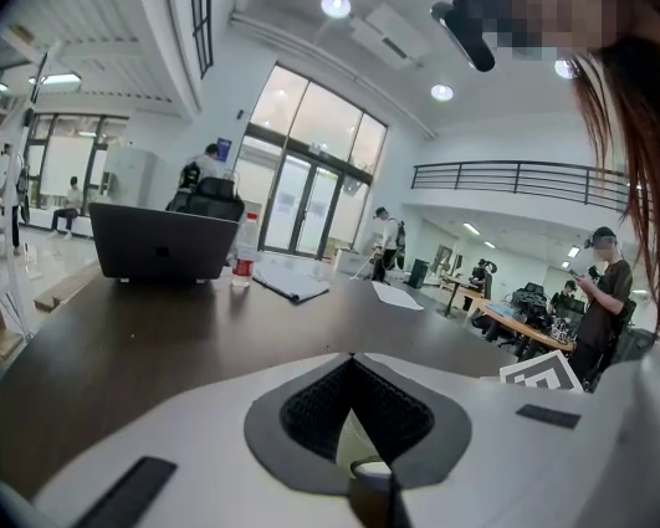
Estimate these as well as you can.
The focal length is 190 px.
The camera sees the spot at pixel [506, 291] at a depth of 366.0 cm.
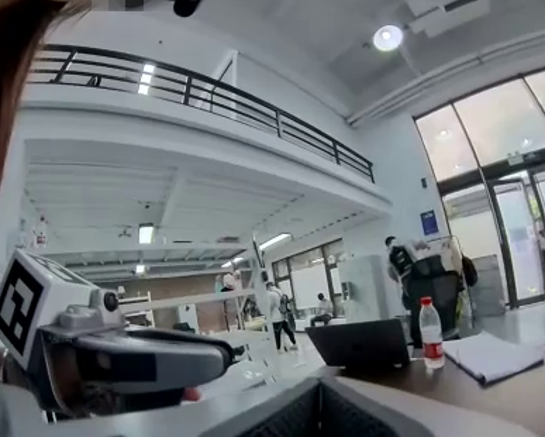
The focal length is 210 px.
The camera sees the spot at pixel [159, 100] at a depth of 180.7 cm.
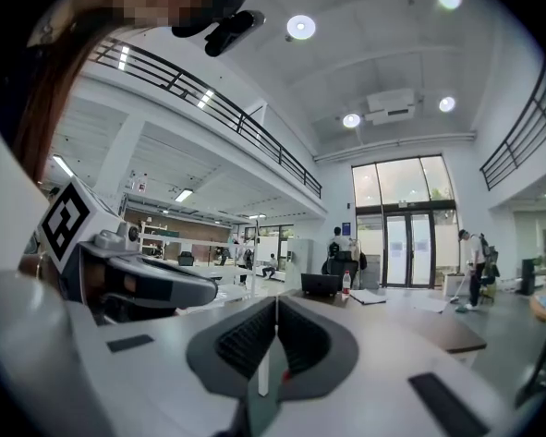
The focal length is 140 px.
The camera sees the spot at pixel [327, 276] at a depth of 95.6 cm.
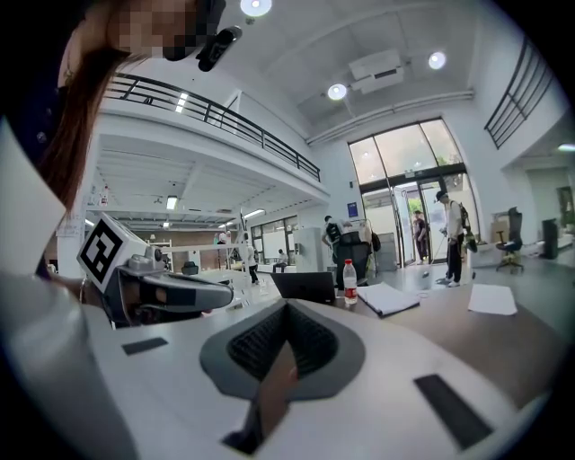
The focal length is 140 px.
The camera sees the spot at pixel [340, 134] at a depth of 371.3 cm.
